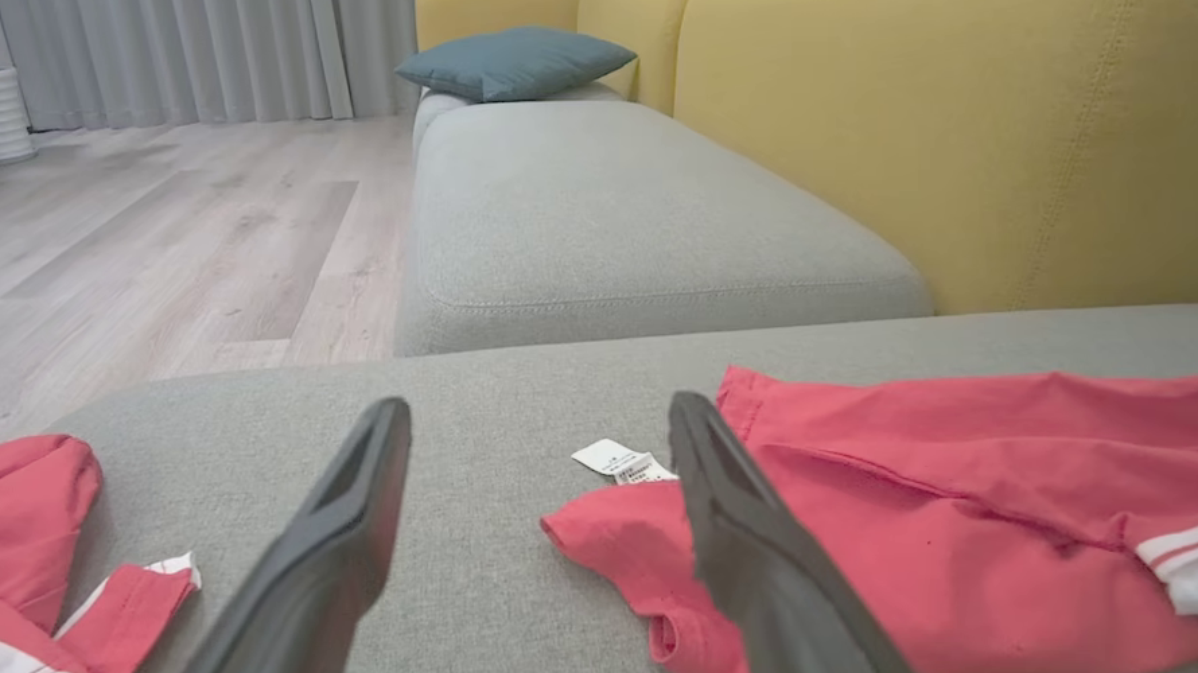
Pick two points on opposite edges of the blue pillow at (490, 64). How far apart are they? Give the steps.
Real size ≈ 65.2 cm
Endpoints: (396, 69), (634, 58)
Apparent size = √((634 - 396)² + (69 - 58)²) = 238 px
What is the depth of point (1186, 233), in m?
0.609
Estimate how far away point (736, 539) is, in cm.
7.8
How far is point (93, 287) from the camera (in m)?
1.545
